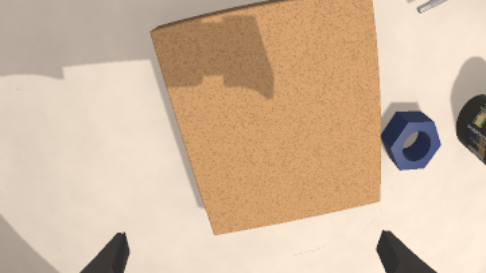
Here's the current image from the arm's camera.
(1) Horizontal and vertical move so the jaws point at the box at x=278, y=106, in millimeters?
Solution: 17 mm to the right and 22 mm up
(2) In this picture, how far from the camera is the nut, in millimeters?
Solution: 232 mm
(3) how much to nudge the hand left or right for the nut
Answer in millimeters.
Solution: 134 mm to the right
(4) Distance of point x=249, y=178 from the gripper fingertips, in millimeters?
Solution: 93 mm
